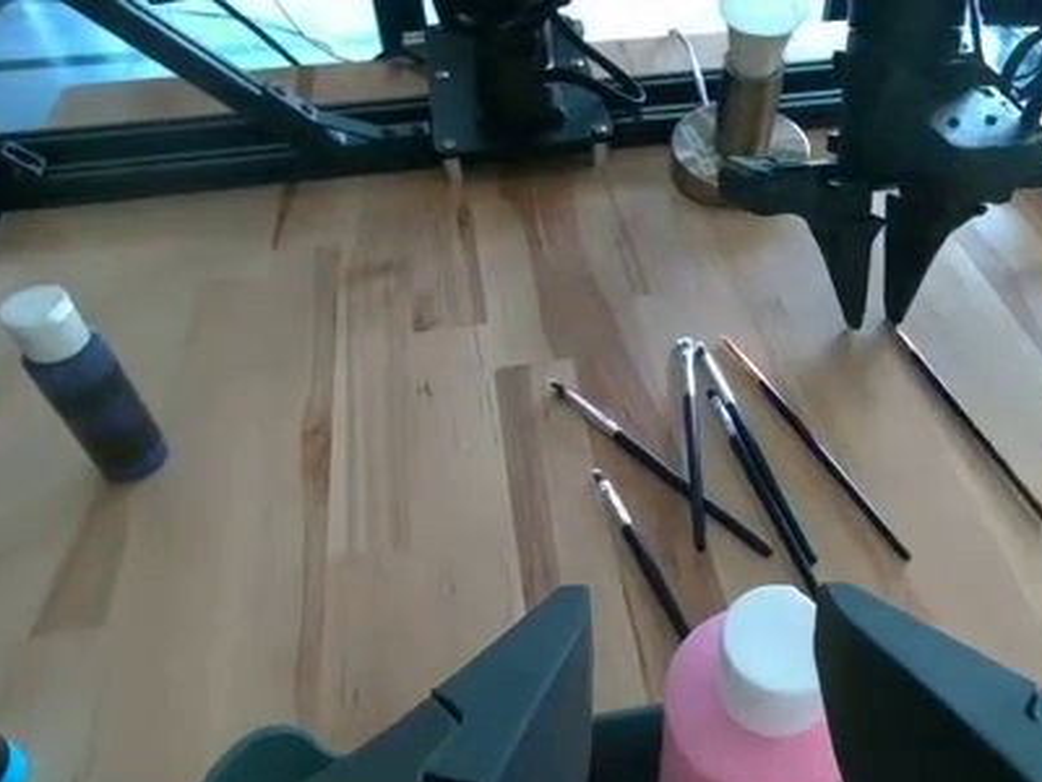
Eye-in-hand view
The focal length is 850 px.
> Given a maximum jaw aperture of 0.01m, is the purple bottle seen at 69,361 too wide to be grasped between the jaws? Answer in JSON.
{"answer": true}
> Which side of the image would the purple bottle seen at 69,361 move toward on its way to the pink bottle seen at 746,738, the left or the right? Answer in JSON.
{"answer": "right"}
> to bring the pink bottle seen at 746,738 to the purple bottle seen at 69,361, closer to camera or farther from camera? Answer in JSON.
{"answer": "farther"}
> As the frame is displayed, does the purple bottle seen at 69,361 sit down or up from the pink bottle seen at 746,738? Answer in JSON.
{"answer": "up"}
